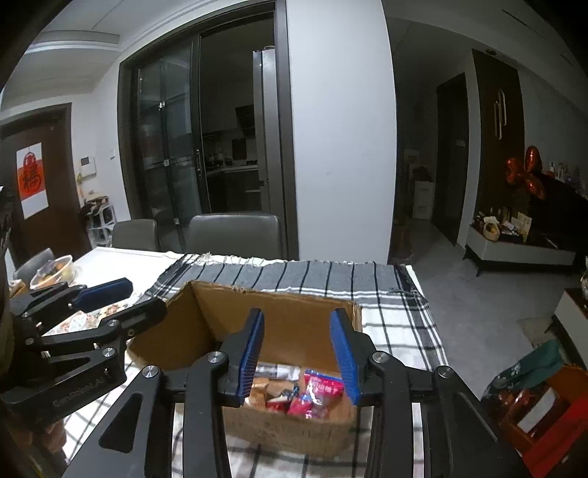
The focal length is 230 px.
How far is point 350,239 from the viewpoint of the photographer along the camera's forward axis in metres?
1.408

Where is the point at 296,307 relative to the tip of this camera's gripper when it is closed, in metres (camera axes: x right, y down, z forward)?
(-0.003, 0.029, 0.137)

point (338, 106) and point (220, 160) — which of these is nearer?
point (338, 106)

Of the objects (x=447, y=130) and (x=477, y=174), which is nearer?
(x=477, y=174)

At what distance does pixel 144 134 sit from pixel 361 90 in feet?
5.624

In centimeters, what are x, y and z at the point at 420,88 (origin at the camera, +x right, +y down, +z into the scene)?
(185.3, -248.1, 237.1)

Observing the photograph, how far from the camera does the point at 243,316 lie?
0.973ft

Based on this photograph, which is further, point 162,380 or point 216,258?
point 216,258

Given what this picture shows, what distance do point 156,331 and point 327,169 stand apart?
121.2 cm

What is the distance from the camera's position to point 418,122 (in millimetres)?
2680

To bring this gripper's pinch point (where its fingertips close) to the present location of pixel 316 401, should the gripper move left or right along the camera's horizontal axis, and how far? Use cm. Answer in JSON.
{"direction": "right", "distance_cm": 2.4}

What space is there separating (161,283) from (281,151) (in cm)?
101.1

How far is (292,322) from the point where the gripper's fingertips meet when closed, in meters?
0.159

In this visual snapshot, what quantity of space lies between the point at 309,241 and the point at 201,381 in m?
1.419

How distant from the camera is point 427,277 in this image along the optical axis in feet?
5.758

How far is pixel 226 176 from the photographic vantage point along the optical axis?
10.946 feet

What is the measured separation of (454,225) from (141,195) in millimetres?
3422

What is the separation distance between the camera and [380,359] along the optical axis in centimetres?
7.6

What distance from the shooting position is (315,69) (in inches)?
37.88

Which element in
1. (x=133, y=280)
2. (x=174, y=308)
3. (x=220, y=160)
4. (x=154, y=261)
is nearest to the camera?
(x=174, y=308)

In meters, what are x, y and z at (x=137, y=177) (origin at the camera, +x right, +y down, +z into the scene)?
(-1.460, -0.691, 1.608)

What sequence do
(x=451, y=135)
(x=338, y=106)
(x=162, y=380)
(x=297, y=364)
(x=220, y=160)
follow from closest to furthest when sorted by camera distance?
(x=162, y=380)
(x=297, y=364)
(x=338, y=106)
(x=451, y=135)
(x=220, y=160)

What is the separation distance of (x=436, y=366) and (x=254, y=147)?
375.1cm

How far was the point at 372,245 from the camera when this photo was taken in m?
1.397

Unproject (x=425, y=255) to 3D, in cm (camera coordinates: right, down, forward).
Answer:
(134.0, 2.3, 210.3)

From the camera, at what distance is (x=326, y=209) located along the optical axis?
4.425 feet

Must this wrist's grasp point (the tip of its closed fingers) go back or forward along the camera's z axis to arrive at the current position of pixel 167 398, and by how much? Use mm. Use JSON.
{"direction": "back", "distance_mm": 67}
